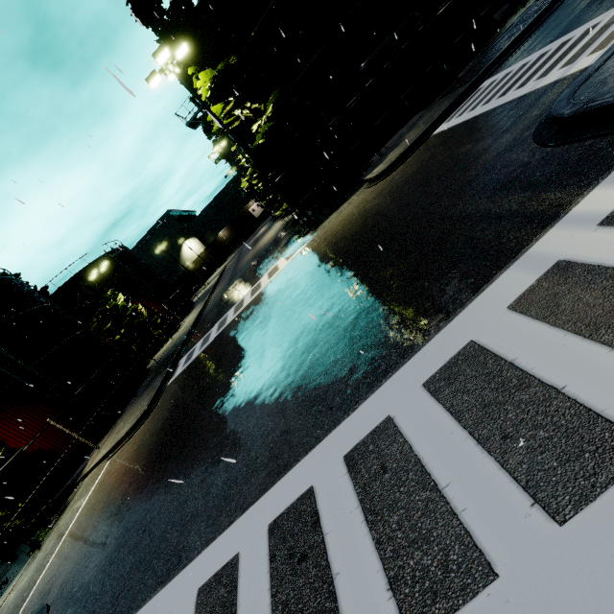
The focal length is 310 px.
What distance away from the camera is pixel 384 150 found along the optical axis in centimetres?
1681

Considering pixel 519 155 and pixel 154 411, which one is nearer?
pixel 519 155

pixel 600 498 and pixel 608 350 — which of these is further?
pixel 608 350

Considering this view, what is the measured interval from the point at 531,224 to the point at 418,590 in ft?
15.4

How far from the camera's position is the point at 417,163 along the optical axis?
1113cm

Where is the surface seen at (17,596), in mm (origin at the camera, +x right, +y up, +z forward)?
(-9179, -9179, 9742)

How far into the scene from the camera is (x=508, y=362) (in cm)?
327

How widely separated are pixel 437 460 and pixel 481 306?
2113mm

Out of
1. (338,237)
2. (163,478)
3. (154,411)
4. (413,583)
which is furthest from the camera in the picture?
(154,411)

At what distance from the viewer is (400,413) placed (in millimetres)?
3850

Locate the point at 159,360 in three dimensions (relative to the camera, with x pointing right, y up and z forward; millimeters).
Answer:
(-13064, -4723, 27234)

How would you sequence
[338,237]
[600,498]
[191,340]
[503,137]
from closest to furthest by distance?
1. [600,498]
2. [503,137]
3. [338,237]
4. [191,340]

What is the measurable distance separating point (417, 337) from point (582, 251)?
215 centimetres

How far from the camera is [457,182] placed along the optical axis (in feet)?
24.4

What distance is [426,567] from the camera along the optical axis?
2543 mm

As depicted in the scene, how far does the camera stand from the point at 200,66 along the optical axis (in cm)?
1474

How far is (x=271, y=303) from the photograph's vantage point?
12.5 meters

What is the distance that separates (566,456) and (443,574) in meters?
1.34

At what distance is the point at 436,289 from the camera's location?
201 inches

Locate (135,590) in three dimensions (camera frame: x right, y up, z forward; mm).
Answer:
(-3000, -4967, 5379)

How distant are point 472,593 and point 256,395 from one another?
5.66 metres

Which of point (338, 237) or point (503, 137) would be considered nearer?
point (503, 137)

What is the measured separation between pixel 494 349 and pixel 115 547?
30.2 feet
